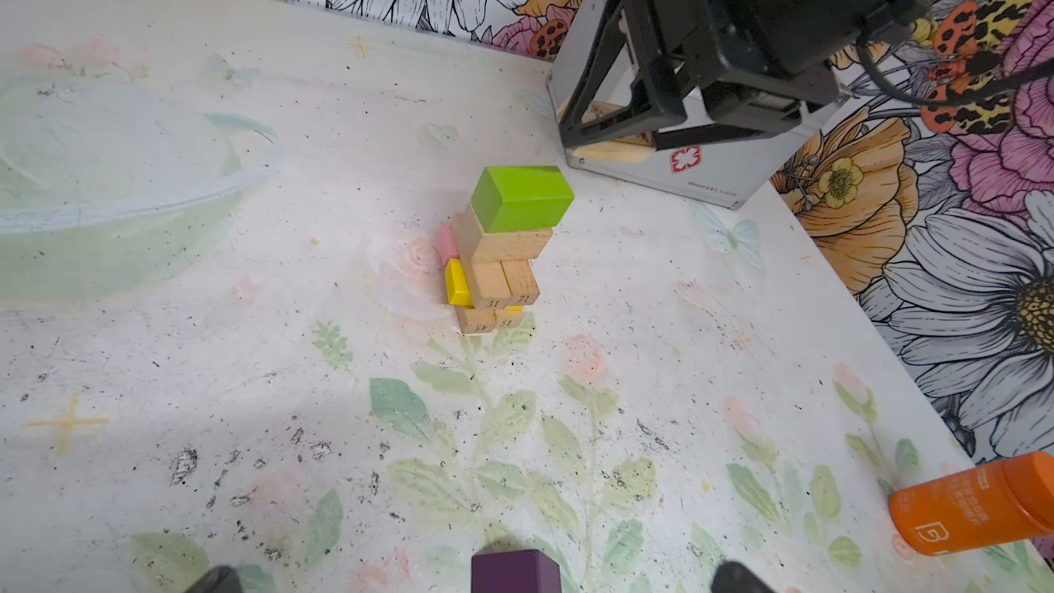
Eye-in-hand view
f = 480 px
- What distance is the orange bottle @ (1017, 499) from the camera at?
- ~0.355 meters.
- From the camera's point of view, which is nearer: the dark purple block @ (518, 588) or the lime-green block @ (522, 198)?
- The dark purple block.
